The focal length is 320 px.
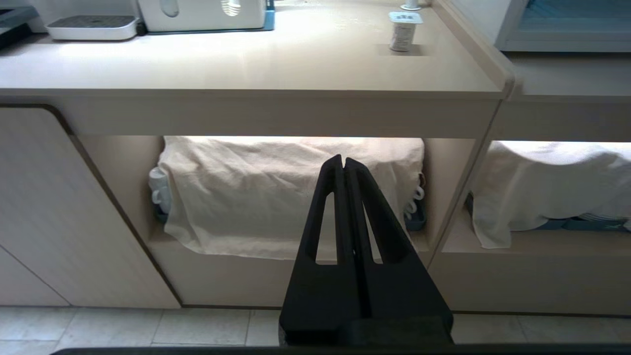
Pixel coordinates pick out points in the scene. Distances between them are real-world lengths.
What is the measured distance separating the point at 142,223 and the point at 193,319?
0.473 metres

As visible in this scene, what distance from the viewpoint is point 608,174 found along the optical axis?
31.72 inches

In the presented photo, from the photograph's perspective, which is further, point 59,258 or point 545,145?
point 59,258

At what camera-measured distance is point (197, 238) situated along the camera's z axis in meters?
0.913

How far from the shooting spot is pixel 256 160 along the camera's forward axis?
0.890 metres

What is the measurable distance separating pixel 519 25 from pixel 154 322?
1381 millimetres

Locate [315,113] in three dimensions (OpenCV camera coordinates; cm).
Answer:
(0.1, -12.3, 57.7)

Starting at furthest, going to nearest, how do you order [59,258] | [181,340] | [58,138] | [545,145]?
[181,340] > [59,258] > [545,145] > [58,138]

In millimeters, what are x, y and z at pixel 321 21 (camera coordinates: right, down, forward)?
(16, -404, 810)

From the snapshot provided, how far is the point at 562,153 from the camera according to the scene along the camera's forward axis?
0.813 m

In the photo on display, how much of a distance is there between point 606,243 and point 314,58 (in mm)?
973

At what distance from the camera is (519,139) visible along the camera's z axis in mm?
609

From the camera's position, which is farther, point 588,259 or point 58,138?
point 588,259

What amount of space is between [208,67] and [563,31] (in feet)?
2.237

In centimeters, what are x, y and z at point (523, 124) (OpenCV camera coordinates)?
(38.2, -10.6, 58.3)

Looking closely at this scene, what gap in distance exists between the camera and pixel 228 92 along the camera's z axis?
553 mm

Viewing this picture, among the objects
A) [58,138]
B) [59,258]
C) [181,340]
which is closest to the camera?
[58,138]

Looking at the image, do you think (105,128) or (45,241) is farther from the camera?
(45,241)

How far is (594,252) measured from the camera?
892mm

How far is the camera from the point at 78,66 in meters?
0.623

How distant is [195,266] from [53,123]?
0.542 m

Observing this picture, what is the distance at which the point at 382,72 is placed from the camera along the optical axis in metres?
0.595

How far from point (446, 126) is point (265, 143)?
478 mm
